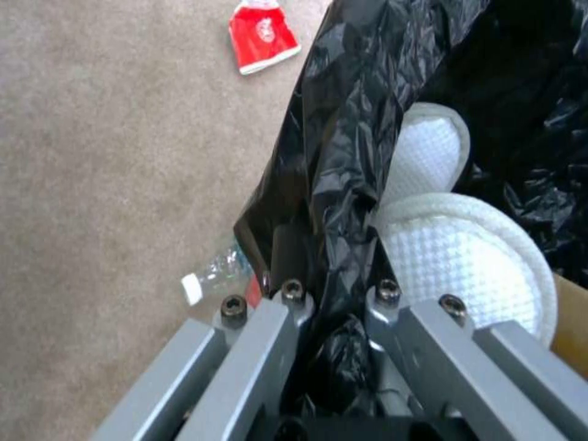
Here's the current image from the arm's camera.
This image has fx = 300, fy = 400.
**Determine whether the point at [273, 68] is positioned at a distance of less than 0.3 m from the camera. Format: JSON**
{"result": false}

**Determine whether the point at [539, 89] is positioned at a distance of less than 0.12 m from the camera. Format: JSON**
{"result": false}

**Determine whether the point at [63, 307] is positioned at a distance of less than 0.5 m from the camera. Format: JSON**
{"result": true}

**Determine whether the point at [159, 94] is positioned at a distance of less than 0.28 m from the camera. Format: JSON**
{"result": false}

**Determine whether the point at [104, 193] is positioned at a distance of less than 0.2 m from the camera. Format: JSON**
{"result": false}

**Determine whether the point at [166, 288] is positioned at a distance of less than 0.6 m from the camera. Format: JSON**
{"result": true}

